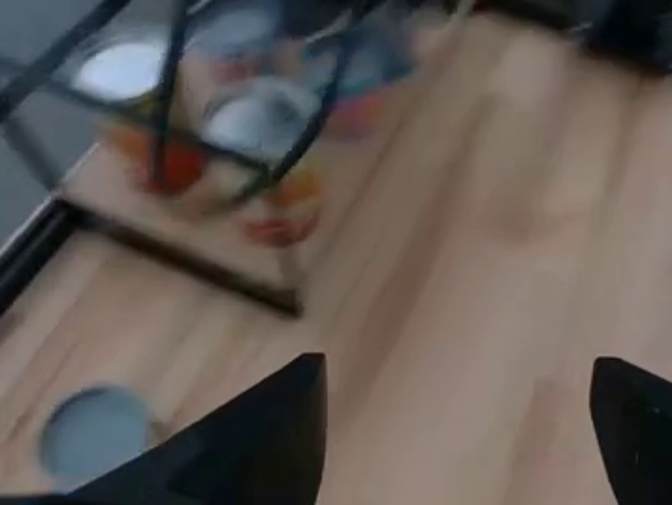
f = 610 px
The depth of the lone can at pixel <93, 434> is 0.382m.
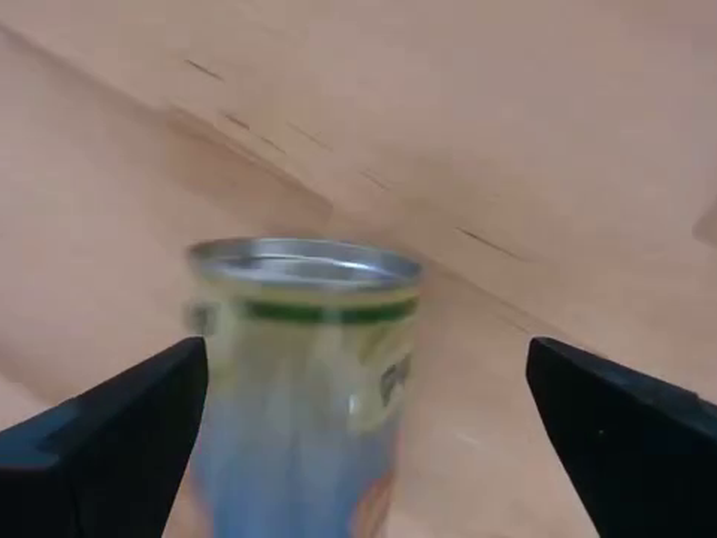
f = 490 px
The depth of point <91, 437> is 0.060m.
